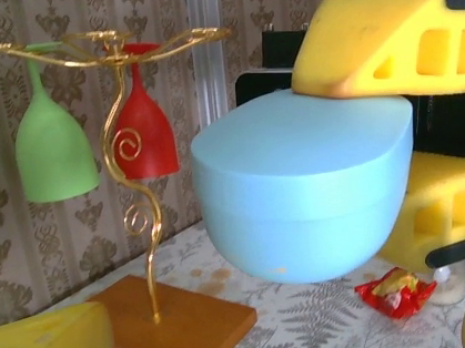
The pale blue plastic charging case — how wide is it in reality?
(A) 2.3 centimeters
(B) 6.4 centimeters
(C) 3.9 centimeters
Answer: C
